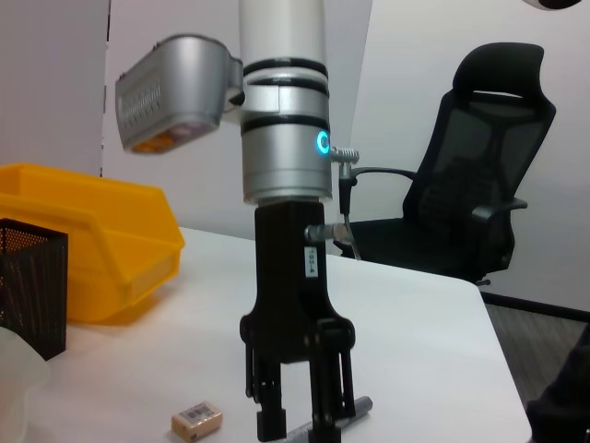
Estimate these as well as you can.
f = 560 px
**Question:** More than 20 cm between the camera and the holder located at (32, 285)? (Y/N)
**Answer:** Y

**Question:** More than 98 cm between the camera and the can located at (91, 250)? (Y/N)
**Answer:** N

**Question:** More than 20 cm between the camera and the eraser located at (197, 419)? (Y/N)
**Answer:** Y

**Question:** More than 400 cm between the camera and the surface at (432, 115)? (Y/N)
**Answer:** N

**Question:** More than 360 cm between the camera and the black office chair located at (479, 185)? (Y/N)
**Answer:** N

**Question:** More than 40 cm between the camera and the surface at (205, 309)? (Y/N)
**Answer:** Y

